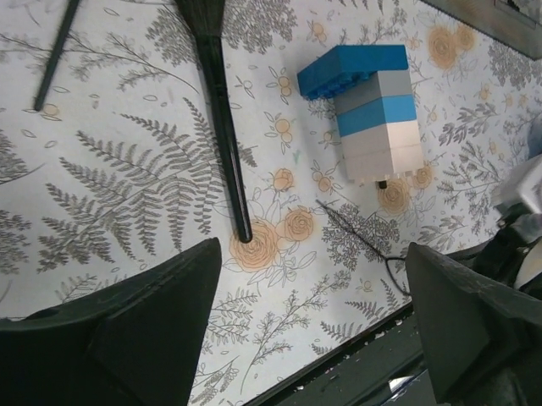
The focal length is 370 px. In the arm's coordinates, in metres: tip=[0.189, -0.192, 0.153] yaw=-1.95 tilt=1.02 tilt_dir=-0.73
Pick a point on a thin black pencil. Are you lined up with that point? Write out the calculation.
Thin black pencil: pixel (50, 72)
Going straight down, the gripper lands at: (221, 240)
Offset right in the image: about -0.110 m
Offset up in the image: about 0.105 m
Image right, in the arm's axes = (cos(yaw), sin(yaw)) = (cos(-1.95), sin(-1.95)) = (-0.370, -0.929)
Image up, in the arm's axes = (-sin(yaw), cos(yaw)) = (0.929, -0.370)
Move = offset right * image right + offset up * image up = -0.110 * (-0.370, -0.929) + 0.105 * (0.929, -0.370) = (0.138, 0.063) m
Target = tip + move = (0.189, -0.192) + (0.138, 0.063) = (0.327, -0.129) m
Length of the move = sqrt(0.138^2 + 0.063^2) = 0.152 m
Lined up (within 0.02 m)? 0.152 >= 0.02, so no
